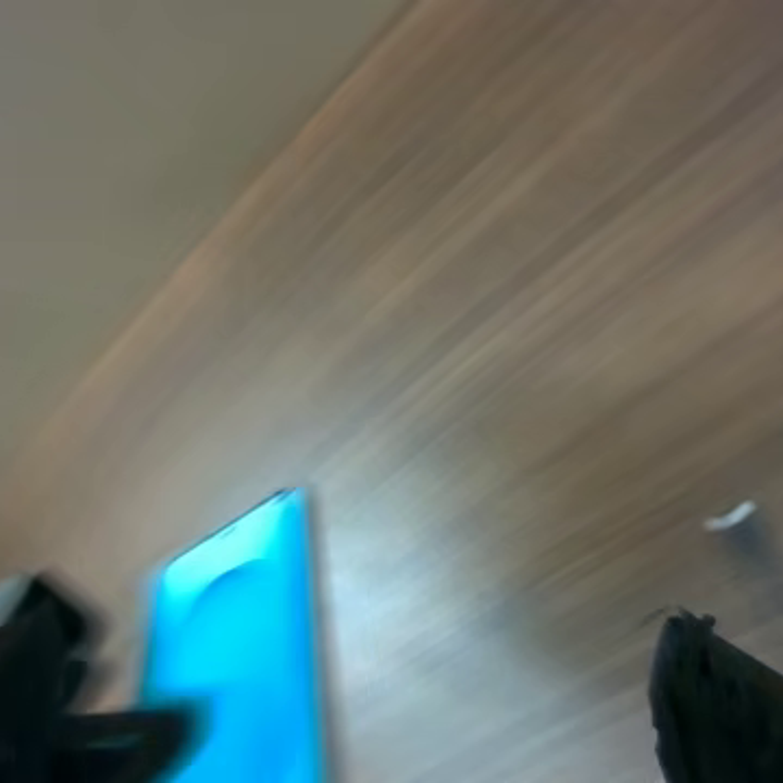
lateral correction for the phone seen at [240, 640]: left
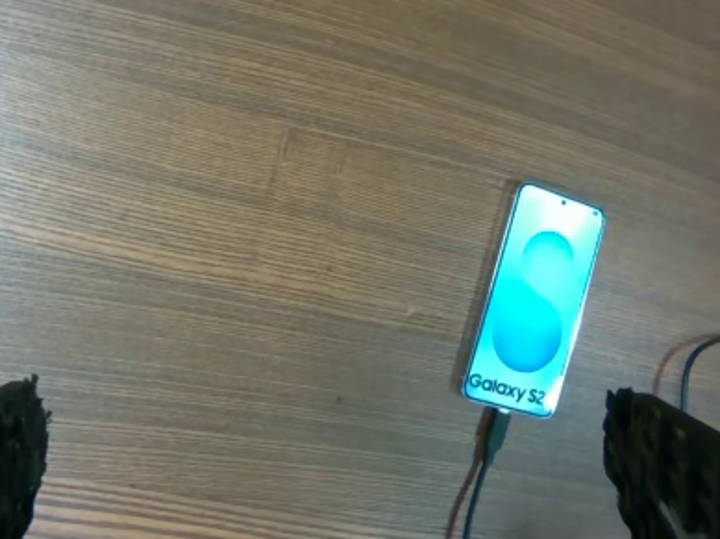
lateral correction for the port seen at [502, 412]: right
